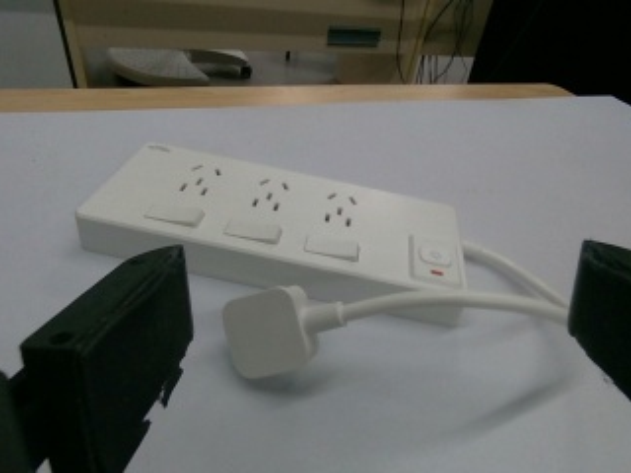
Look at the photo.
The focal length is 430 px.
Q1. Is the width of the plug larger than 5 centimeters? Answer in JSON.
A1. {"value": false}

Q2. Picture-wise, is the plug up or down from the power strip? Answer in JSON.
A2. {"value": "down"}

